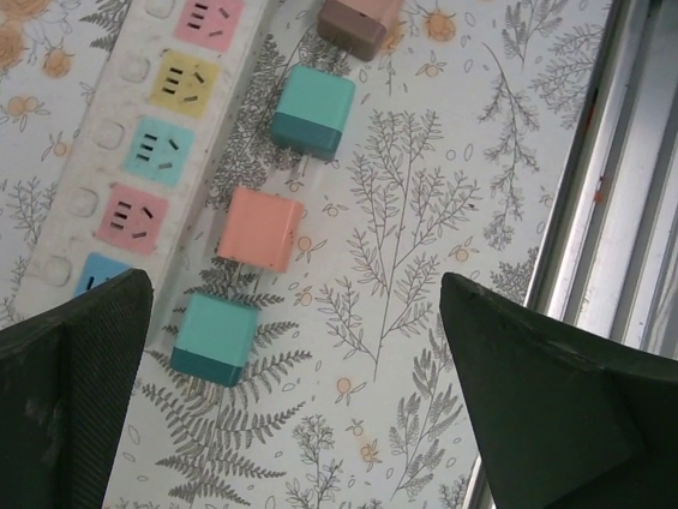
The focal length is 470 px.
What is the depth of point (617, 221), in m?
0.29
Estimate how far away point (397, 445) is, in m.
0.28
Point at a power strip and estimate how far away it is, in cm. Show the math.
Position in the image: (141, 169)
Opposite edges: (95, 99), (223, 147)
Size in the image = √((223 − 95)² + (147 − 99)²) = 137 px
Actual size ≈ 8.0 cm
Depth = focal length × actual size ÷ size in the image = 470 × 8.0 ÷ 137 = 27.4 cm
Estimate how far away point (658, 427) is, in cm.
5.9
